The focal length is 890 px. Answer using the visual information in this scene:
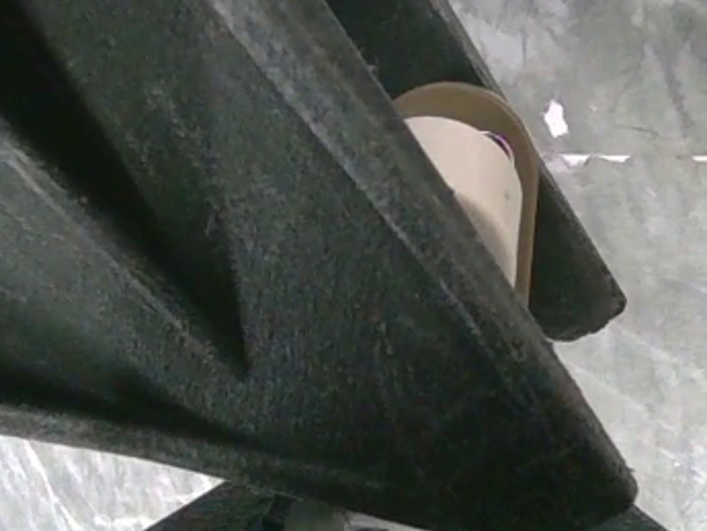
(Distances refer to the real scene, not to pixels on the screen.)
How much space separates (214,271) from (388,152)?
19mm

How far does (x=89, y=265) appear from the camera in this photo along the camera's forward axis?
0.080m

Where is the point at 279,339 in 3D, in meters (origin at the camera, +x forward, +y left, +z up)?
(0.078, 0.006, -0.006)

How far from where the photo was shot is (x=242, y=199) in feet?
0.245

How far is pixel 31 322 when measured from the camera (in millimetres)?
84

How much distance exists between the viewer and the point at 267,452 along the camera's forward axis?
0.081m

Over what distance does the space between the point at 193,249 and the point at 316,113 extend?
0.055 ft

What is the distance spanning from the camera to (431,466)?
0.077m

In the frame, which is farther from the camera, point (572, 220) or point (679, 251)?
point (679, 251)

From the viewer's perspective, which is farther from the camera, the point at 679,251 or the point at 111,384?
the point at 679,251

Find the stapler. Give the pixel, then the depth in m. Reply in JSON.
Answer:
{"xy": [480, 183], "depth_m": 0.114}

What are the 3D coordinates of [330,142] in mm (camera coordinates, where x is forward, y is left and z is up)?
(70, 2, 9)

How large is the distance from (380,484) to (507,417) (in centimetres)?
1.4

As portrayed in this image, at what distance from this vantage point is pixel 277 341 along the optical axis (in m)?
0.078

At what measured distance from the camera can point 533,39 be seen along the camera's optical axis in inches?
8.32

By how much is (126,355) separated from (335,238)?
2.3 centimetres

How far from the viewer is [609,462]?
0.264ft

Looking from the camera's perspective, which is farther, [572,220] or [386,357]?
[572,220]
